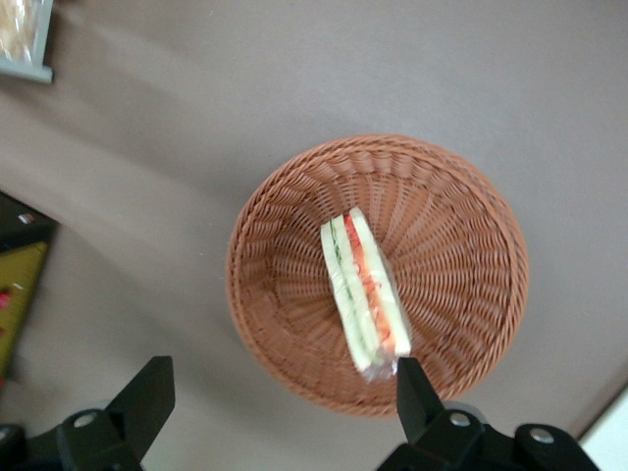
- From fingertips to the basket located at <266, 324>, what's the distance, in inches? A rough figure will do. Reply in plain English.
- Straight-line range from the fingertips to the basket located at <266, 324>: 10 in.
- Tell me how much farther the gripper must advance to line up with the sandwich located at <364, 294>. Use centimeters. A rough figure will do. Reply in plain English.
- Projected onto the approach axis, the distance from the fingertips to the sandwich located at <364, 294> comes to 17 cm.
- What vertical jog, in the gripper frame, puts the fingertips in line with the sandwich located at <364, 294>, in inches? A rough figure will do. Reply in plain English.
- The TCP, moving up or down in the gripper's frame to center on the sandwich located at <364, 294>, needs to go 1 in down.
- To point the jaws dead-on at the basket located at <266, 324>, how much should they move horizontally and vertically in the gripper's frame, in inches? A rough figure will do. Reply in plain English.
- The sideways and vertical offset from the gripper's axis to the basket located at <266, 324> is 2 in left and 3 in down.
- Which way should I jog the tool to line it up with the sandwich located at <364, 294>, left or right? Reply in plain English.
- Measured against the claw, the sandwich located at <364, 294> lies right.
